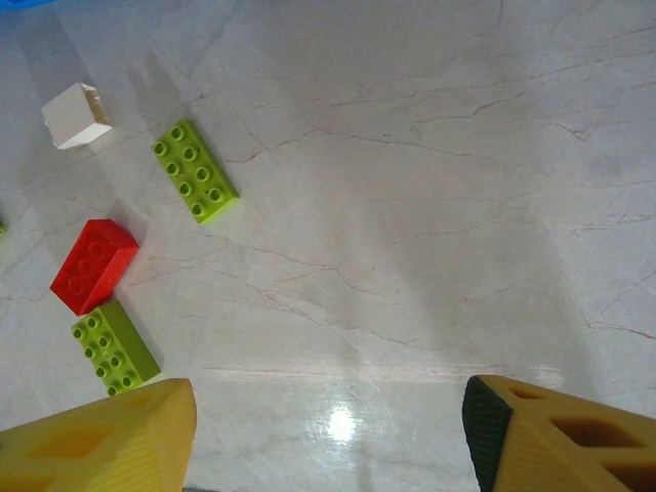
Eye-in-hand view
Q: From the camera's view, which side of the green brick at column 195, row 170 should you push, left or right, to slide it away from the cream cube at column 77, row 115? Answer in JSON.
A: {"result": "left"}
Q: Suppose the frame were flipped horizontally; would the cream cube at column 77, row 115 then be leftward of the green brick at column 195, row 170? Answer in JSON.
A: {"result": "no"}
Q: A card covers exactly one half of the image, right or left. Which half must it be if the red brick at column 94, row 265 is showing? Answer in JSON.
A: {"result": "right"}
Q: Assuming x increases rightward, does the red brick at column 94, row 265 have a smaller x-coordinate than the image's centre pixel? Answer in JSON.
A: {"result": "yes"}
